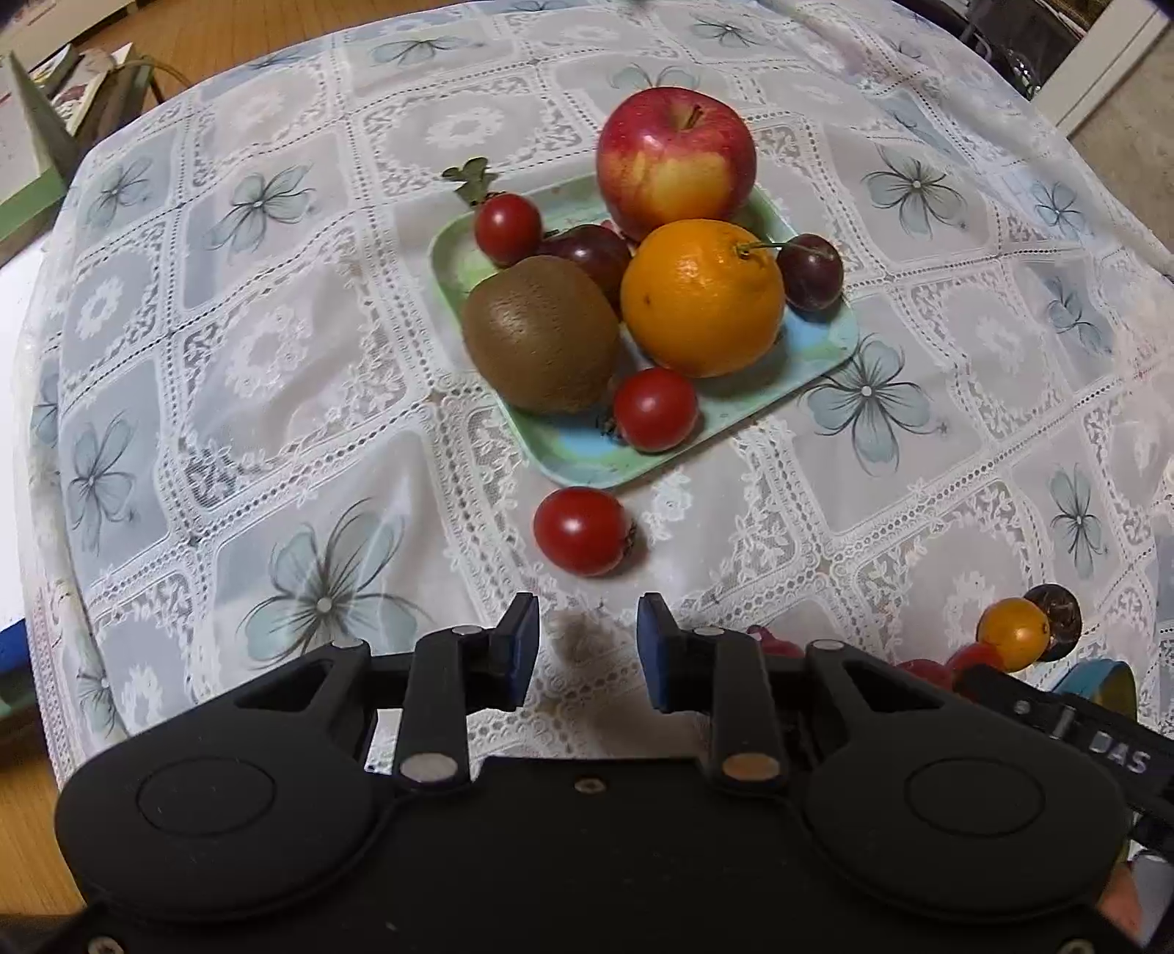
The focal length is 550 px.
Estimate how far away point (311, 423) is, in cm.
20.8
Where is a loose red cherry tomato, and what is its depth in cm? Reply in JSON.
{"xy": [582, 529], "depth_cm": 19.1}
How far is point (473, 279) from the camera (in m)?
0.234
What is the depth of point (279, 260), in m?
0.234
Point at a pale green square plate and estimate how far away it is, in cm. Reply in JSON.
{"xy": [829, 344], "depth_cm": 25.6}
